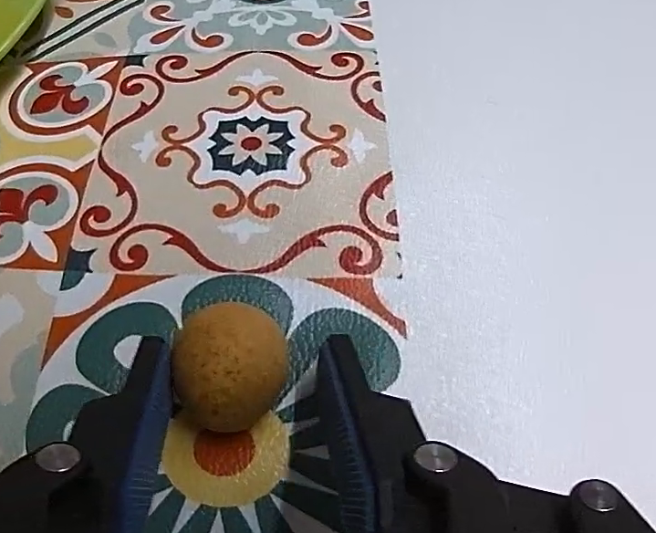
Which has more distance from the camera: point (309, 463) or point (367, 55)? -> Point (367, 55).
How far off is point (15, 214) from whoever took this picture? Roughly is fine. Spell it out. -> Fifteen centimetres.
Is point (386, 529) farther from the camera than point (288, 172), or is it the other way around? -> Point (288, 172).
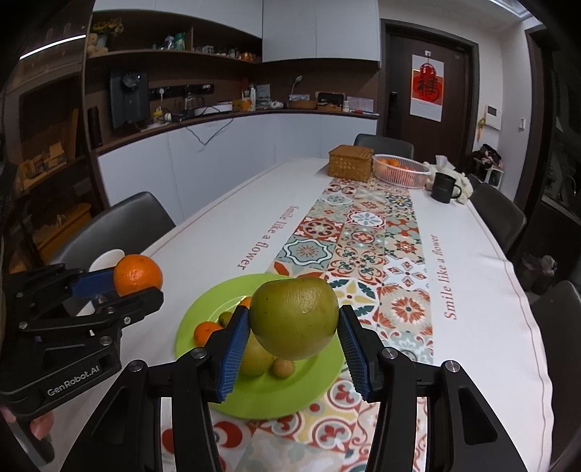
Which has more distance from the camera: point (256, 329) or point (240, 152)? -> Point (240, 152).
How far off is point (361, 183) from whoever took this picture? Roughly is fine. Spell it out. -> Seventy-eight centimetres.
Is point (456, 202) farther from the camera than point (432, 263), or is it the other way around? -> Point (456, 202).
